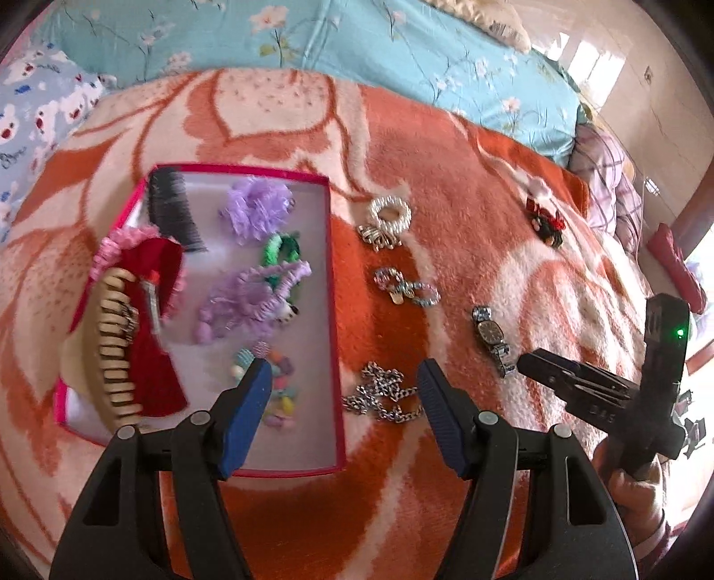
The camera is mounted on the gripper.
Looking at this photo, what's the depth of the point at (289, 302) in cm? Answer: It's 21.9 cm away.
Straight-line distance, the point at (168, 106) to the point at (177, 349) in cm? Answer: Close to 40.0 cm.
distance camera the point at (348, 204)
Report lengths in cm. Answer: 33.9 cm.
